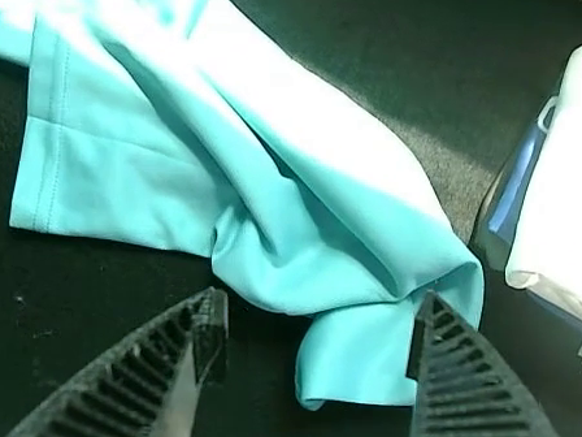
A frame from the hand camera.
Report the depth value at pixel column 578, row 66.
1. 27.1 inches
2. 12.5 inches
2
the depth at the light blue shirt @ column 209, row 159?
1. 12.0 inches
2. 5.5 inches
1
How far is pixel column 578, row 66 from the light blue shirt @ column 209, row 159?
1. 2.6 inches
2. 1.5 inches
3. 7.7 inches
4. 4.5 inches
3
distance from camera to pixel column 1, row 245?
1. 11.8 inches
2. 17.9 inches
1
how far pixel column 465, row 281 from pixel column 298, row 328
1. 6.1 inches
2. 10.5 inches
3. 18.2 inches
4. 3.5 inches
4
